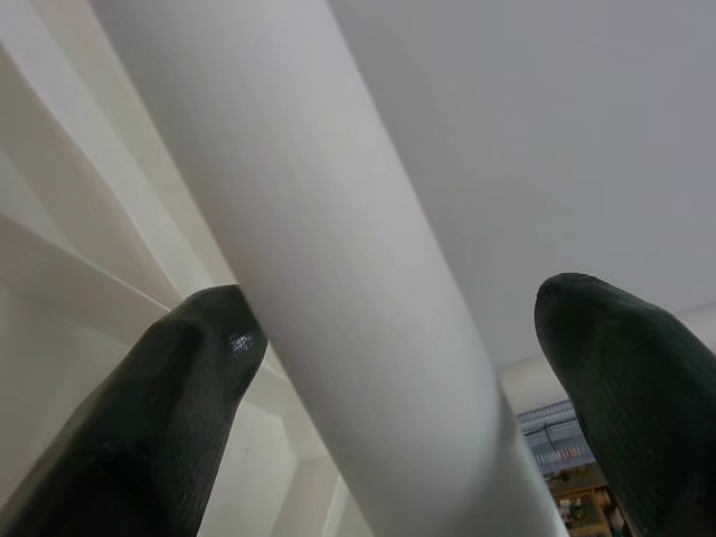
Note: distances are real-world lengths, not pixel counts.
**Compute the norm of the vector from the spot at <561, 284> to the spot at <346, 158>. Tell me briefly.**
Around 5.4 centimetres, point to point.

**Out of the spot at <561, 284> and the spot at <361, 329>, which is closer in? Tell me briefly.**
Should be the spot at <361, 329>.

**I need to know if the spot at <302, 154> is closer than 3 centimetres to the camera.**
No.

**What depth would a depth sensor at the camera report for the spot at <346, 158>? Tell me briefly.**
6.4 centimetres.

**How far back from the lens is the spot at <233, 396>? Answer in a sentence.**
That's 7.4 centimetres.

